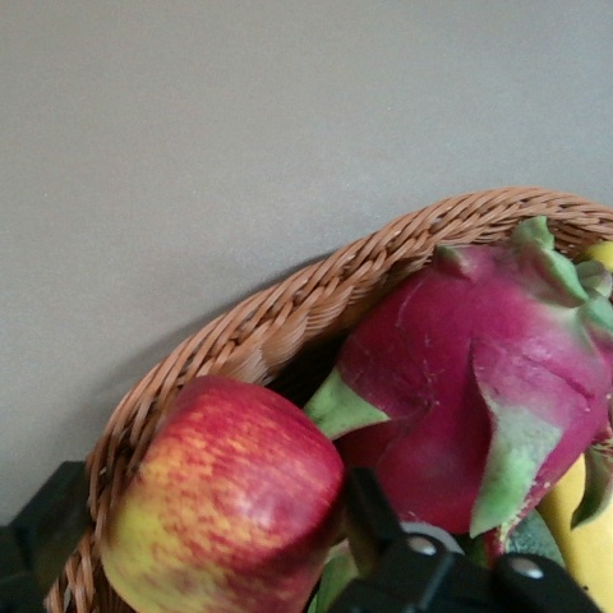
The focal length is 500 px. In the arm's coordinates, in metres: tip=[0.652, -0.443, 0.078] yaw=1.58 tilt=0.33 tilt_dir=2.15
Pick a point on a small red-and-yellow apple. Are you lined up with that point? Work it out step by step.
Small red-and-yellow apple: at (224, 505)
Spot straight below the gripper: (215, 499)
Offset right in the picture: about -0.007 m
Offset up in the picture: about 0.011 m
Picture right, in the arm's axes = (cos(yaw), sin(yaw)) = (cos(1.58), sin(1.58)) = (-0.009, 1.000)
Picture up, in the arm's axes = (-sin(yaw), cos(yaw)) = (-1.000, -0.009)
Move = offset right * picture right + offset up * picture up = -0.007 * (-0.009, 1.000) + 0.011 * (-1.000, -0.009) = (-0.011, -0.007) m
Target = tip + move = (0.652, -0.443) + (-0.011, -0.007) = (0.641, -0.450) m
Length of the move = sqrt((-0.011)^2 + (-0.007)^2) = 0.013 m
Lined up (within 0.02 m)? 0.013 < 0.02, so yes
